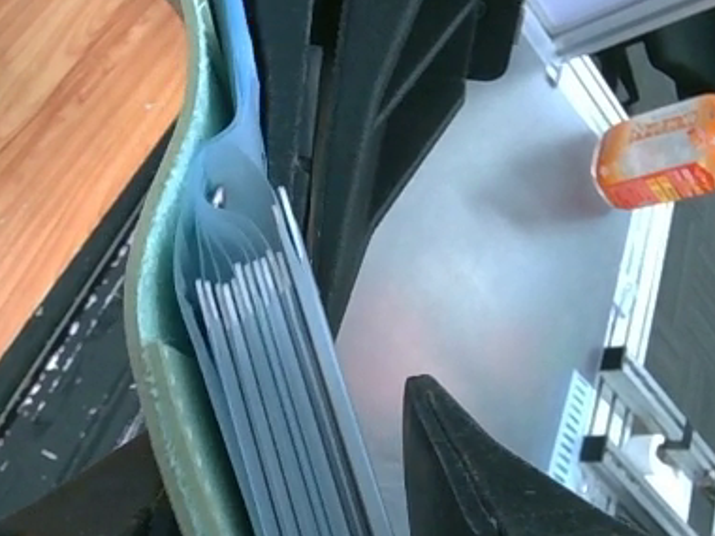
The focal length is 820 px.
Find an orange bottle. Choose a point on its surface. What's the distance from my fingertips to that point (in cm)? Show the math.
Where the fingertips would meet: at (324, 375), depth ≈ 14.9 cm
Orange bottle: at (682, 151), depth ≈ 84.0 cm
Ahead = object depth - fingertip depth = 84.0 - 14.9 = 69.1 cm
Right of the fingertips ≈ 36.8 cm
Down from the fingertips ≈ -14.5 cm
Distance = √(ahead² + right² + down²) = √(69.1² + 36.8² + (-14.5)²) = 79.6 cm
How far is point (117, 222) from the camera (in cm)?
50.1
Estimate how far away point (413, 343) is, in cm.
66.2
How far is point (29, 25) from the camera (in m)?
0.475
